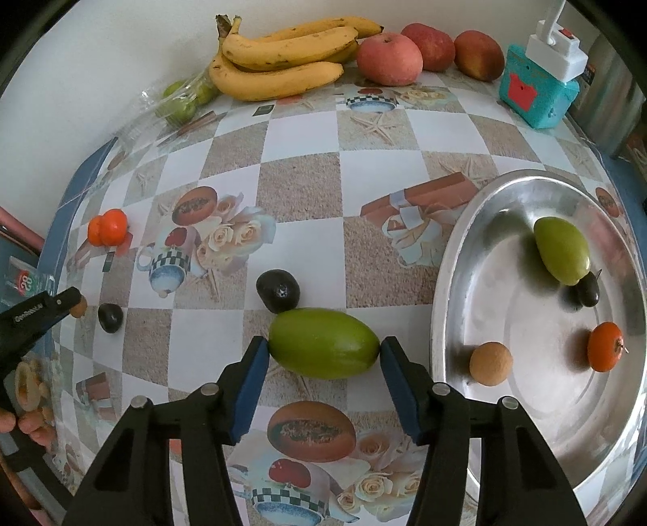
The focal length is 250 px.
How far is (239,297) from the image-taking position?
0.522ft

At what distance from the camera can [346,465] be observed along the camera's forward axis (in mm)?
114

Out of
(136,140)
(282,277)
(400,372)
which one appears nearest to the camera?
(400,372)

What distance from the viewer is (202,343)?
15.4 cm

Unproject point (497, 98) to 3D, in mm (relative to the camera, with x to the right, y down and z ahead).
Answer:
(212, -218, 184)

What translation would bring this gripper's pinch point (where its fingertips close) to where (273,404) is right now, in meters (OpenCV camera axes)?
(-0.031, 0.039, 0.005)

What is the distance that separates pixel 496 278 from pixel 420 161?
4.05 inches

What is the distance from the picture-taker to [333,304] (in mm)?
147

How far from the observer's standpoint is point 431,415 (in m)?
0.07

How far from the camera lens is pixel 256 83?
20.5cm

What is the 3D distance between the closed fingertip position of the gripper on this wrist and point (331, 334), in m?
0.02

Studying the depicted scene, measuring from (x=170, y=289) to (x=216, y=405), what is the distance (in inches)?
5.53

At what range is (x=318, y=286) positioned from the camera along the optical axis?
152mm

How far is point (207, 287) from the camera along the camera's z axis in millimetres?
166

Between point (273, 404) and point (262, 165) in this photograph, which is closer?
point (273, 404)

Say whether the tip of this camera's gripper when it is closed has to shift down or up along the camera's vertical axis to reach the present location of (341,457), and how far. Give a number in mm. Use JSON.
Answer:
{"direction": "down", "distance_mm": 67}

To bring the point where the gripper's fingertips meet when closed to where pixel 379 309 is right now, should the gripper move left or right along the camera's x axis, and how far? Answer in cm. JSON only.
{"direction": "right", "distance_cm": 3.2}

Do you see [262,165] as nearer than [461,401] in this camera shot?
No

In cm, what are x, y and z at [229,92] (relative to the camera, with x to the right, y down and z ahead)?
(-11.0, -21.9, 21.8)

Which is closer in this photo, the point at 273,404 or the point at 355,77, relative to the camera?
the point at 273,404

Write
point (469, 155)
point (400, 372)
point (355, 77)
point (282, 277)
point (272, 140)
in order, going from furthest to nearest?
point (355, 77) > point (272, 140) > point (469, 155) > point (282, 277) > point (400, 372)

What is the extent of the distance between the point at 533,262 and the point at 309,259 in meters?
0.16

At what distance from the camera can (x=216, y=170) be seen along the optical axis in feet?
0.66

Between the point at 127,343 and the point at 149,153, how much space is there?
0.25 metres

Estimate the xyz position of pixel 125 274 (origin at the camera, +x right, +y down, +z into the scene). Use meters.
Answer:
(-0.196, -0.004, 0.190)

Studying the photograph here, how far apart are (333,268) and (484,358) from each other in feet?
0.34

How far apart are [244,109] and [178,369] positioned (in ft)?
0.90
